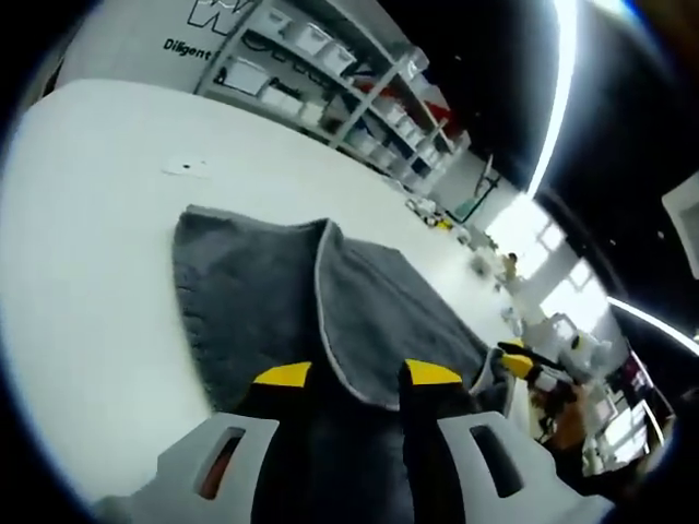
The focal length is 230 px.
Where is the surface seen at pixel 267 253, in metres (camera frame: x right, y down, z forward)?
(-0.068, -0.006, 0.174)

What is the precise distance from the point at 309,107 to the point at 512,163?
174.59 inches

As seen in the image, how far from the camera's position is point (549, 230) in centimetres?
407.3

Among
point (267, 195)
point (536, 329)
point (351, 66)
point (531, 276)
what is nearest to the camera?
point (267, 195)

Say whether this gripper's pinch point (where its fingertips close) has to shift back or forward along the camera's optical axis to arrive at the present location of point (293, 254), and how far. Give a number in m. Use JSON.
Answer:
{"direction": "forward", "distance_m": 0.062}

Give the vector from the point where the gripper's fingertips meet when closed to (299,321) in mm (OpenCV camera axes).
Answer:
(-32, -12, 19)

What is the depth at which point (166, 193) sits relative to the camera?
16.7 centimetres

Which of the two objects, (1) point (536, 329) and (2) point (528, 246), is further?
(2) point (528, 246)

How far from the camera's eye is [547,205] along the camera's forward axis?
4.06 metres

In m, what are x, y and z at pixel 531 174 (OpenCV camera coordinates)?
(3.776, -1.856, 3.590)

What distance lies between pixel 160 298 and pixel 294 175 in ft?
1.23

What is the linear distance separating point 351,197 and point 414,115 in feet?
11.92

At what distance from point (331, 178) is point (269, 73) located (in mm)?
2205

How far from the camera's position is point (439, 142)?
3.90 meters

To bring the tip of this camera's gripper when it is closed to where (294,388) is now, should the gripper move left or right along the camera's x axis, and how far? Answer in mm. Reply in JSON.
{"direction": "left", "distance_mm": 20}

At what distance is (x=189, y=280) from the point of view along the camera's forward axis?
0.12 metres

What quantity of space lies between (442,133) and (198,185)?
4.00 m

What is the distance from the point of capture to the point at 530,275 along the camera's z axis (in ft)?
14.49

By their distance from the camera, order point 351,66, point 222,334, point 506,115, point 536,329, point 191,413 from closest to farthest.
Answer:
point 191,413 → point 222,334 → point 536,329 → point 351,66 → point 506,115

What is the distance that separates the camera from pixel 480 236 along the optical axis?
2712 millimetres

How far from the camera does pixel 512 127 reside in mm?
2765

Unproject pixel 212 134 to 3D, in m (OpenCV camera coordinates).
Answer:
(-0.270, -0.242, 0.333)

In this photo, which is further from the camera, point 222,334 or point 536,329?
point 536,329

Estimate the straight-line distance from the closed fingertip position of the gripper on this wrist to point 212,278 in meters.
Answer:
0.10

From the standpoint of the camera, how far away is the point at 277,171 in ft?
1.26

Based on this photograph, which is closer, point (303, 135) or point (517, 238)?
point (303, 135)

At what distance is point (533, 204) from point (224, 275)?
6291 millimetres
